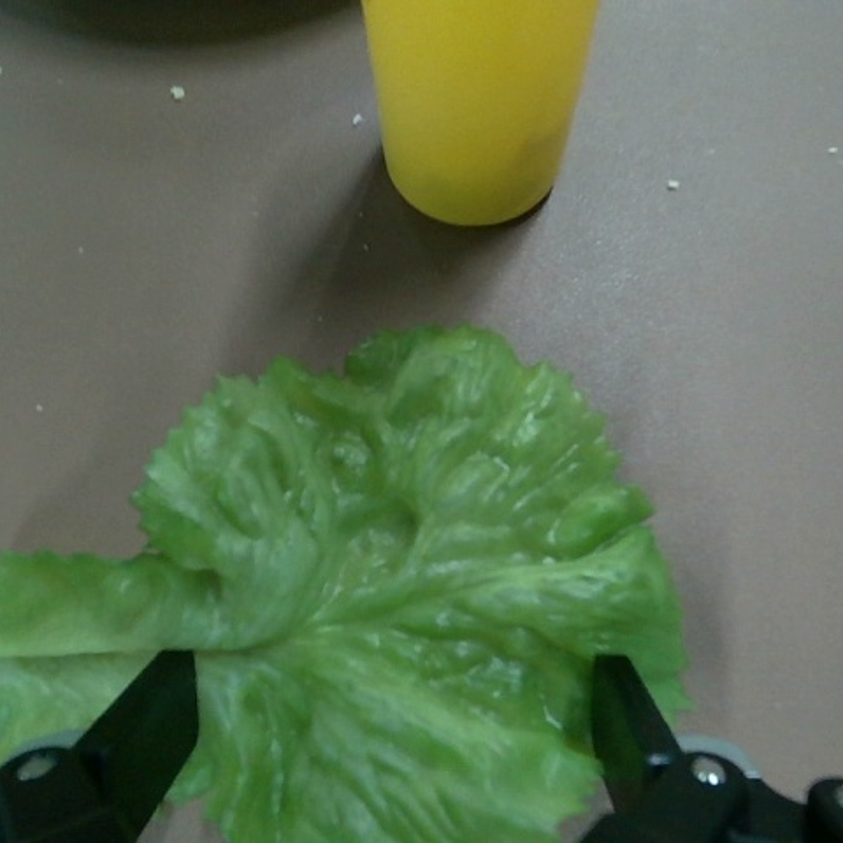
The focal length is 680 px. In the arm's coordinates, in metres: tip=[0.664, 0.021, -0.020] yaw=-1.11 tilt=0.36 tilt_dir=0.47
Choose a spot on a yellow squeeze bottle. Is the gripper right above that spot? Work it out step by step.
Yellow squeeze bottle: pixel (482, 104)
Spot straight below the gripper: (404, 671)
Gap right in the image ≈ 0.019 m
Gap up in the image ≈ 0.113 m
Image right, in the arm's axes = (cos(yaw), sin(yaw)) = (cos(-1.11), sin(-1.11)) = (0.445, -0.896)
Image up, in the arm's axes = (-sin(yaw), cos(yaw)) = (0.896, 0.445)
Move = gap right * image right + gap up * image up = 0.019 * (0.445, -0.896) + 0.113 * (0.896, 0.445) = (0.110, 0.033) m
Target = tip + move = (0.664, 0.021) + (0.110, 0.033) = (0.774, 0.054) m
Length of the move = sqrt(0.110^2 + 0.033^2) = 0.115 m
Lined up (within 0.02 m)? 0.115 >= 0.02, so no
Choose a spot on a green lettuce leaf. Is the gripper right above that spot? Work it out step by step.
Green lettuce leaf: pixel (392, 561)
Spot straight below the gripper: (404, 671)
Gap right in the image ≈ 0.000 m
Gap up in the image ≈ 0.025 m
Image right, in the arm's axes = (cos(yaw), sin(yaw)) = (cos(-1.11), sin(-1.11)) = (0.445, -0.896)
Image up, in the arm's axes = (-sin(yaw), cos(yaw)) = (0.896, 0.445)
Move = gap right * image right + gap up * image up = 0.000 * (0.445, -0.896) + 0.025 * (0.896, 0.445) = (0.022, 0.011) m
Target = tip + move = (0.664, 0.021) + (0.022, 0.011) = (0.686, 0.032) m
Length of the move = sqrt(0.022^2 + 0.011^2) = 0.025 m
Lined up (within 0.02 m)? 0.025 >= 0.02, so no
